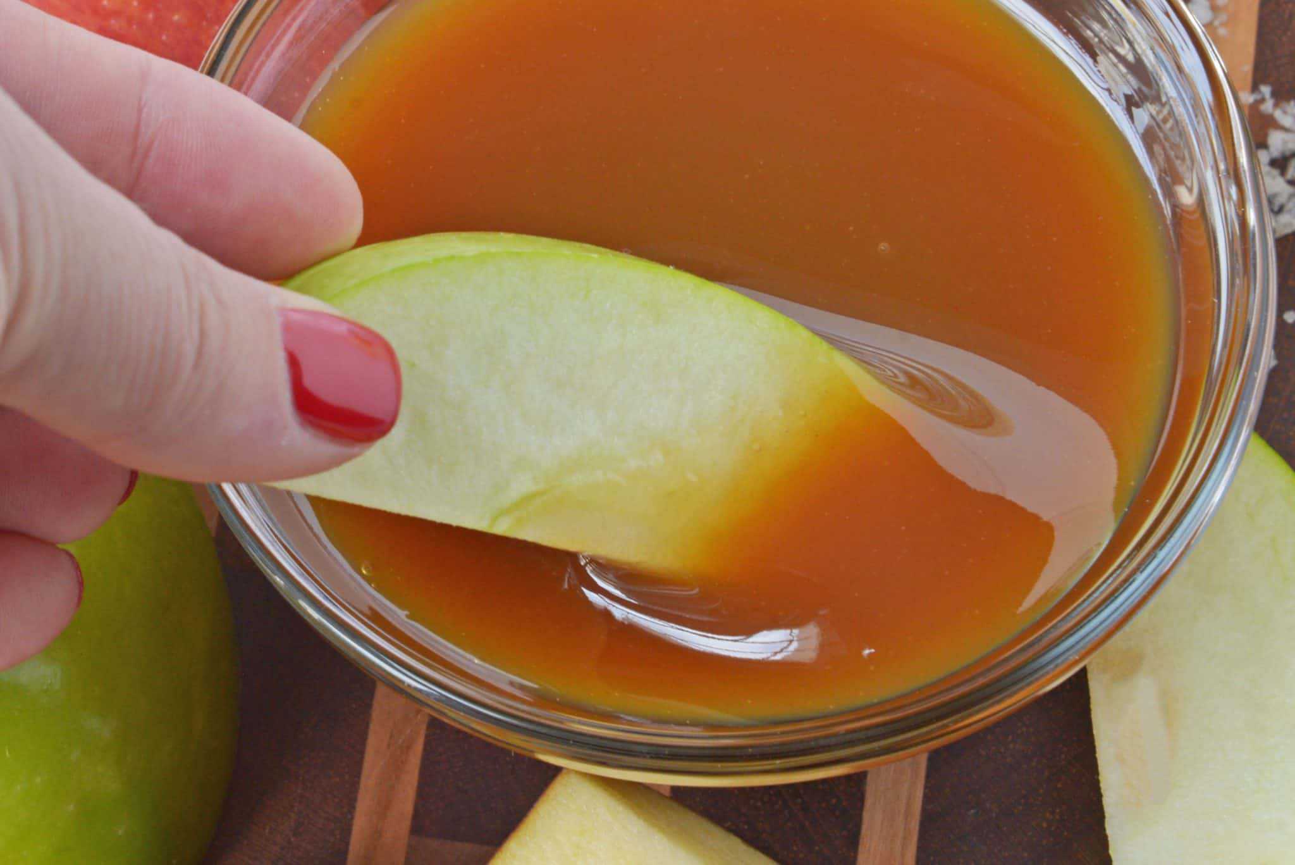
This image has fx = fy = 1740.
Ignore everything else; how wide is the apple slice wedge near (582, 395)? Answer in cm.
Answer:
2.9 centimeters.
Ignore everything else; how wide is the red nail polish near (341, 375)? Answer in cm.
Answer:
1.0 centimeters.
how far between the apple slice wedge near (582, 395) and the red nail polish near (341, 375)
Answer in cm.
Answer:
2.6 centimeters.
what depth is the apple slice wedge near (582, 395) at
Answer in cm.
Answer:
17.0 centimeters.
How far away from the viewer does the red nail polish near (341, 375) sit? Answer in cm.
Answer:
15.3 centimeters.
